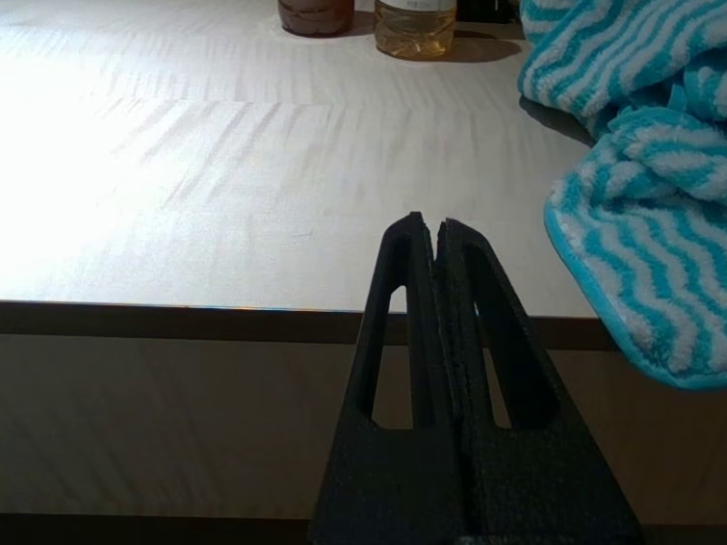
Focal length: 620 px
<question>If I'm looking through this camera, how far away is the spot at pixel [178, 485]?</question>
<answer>34.9 cm</answer>
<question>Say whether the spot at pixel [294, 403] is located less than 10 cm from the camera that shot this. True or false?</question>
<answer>false</answer>
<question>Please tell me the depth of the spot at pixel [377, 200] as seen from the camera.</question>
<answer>33.0 cm</answer>
